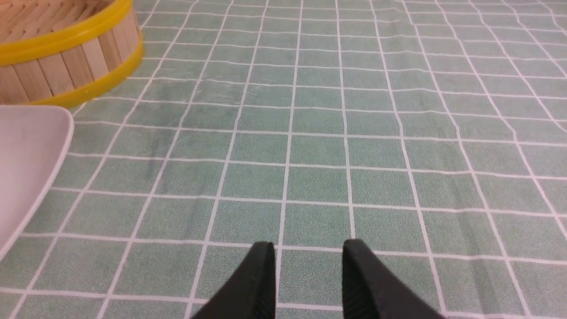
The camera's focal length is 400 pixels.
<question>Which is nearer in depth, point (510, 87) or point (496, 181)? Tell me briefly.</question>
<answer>That would be point (496, 181).</answer>
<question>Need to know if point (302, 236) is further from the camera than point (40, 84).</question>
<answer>No.</answer>
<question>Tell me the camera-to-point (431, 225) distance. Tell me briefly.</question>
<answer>Depth: 0.258 metres.</answer>
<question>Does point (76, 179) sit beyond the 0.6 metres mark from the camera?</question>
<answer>No.</answer>
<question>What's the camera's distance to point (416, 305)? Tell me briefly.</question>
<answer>Close to 0.080 metres.</answer>
